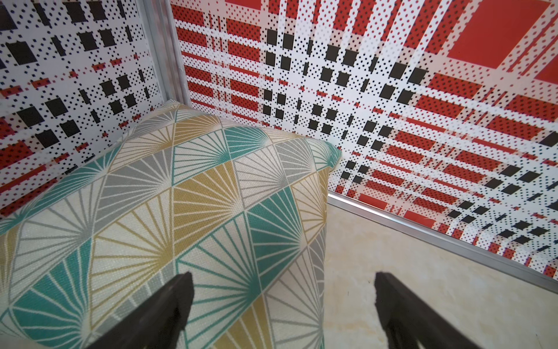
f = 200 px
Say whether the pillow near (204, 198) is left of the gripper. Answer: yep
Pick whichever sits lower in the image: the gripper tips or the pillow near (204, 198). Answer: the gripper tips
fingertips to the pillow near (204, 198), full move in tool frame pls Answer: left: 3.3 inches, down: 1.2 inches, forward: 4.5 inches
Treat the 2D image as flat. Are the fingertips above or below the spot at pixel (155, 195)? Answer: below
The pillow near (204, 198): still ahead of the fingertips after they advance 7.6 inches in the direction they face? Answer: nope
